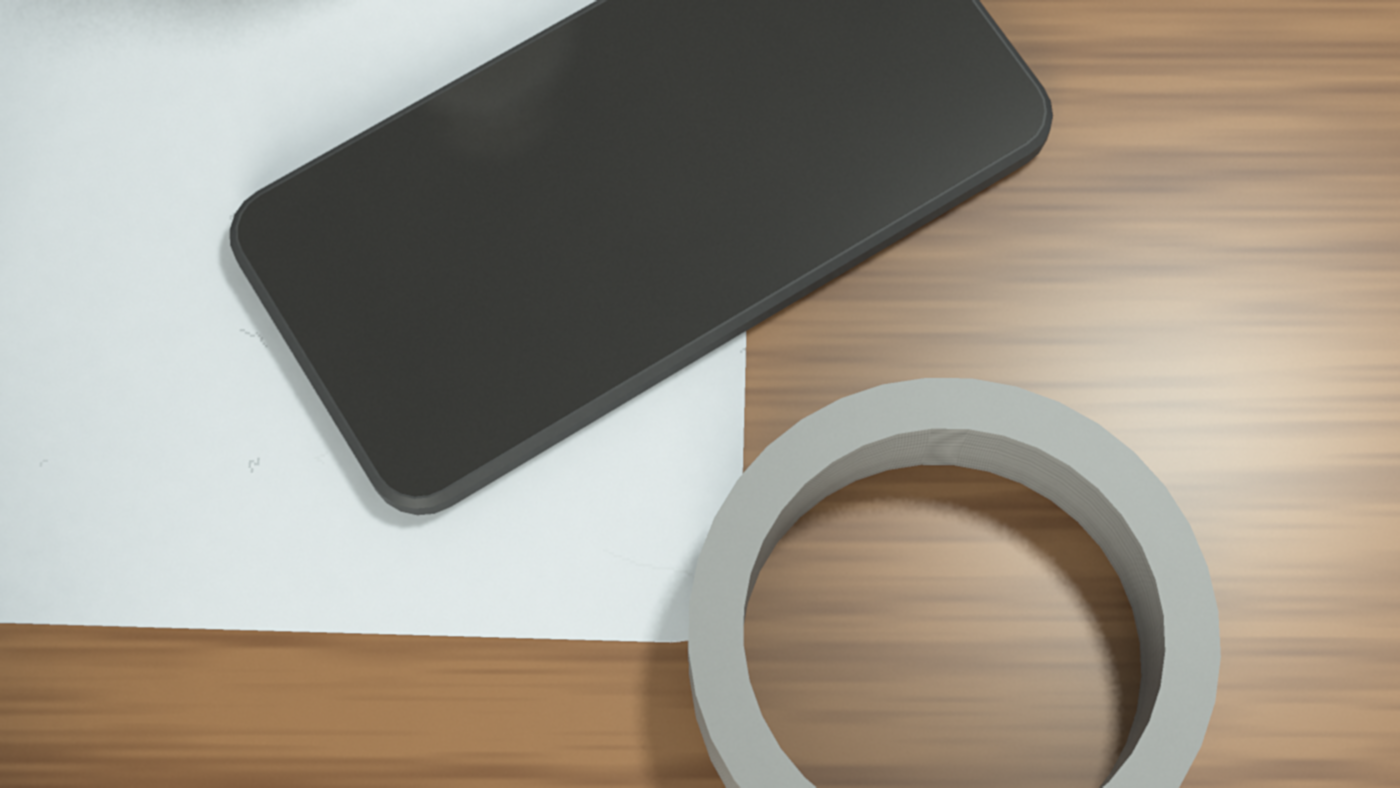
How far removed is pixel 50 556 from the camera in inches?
17.62

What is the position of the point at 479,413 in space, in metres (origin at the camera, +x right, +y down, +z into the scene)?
(-0.042, 0.004, 0.448)

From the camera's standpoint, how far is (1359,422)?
45.6cm

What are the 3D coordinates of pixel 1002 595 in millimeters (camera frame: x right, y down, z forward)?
(58, 39, 445)

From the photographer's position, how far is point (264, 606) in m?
0.444

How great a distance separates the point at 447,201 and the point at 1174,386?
148 mm

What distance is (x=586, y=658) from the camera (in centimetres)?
44.2

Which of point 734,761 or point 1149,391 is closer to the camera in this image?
point 734,761

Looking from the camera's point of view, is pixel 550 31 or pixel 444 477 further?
pixel 550 31

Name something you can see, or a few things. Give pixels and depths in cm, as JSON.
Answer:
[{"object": "phone", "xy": [616, 213], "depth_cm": 46.0}]

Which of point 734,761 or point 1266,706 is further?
point 1266,706

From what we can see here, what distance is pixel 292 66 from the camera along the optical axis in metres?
0.479

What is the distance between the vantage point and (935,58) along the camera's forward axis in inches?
18.53

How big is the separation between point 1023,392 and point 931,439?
19mm

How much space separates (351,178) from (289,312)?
3.0cm

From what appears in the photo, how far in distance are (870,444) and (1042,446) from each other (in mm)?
32

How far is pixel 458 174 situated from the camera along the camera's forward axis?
0.463 meters

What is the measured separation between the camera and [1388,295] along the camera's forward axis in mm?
464
